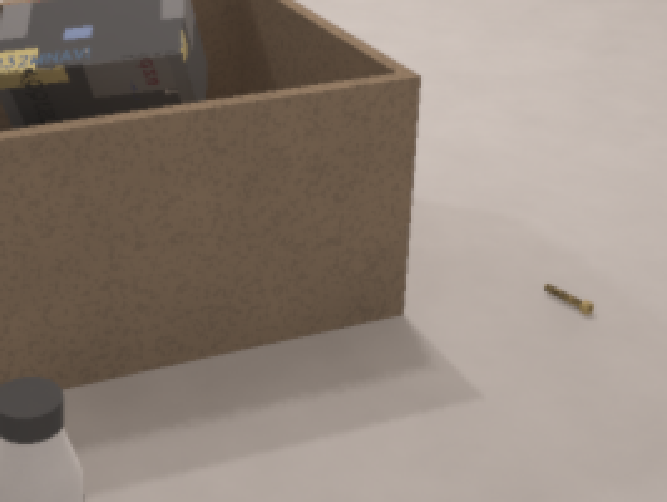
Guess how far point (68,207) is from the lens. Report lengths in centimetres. 69.9 cm
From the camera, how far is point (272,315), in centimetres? 80.2 cm
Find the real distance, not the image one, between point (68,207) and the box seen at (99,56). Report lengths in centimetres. 11.0 cm
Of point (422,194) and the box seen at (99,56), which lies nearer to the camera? The box seen at (99,56)
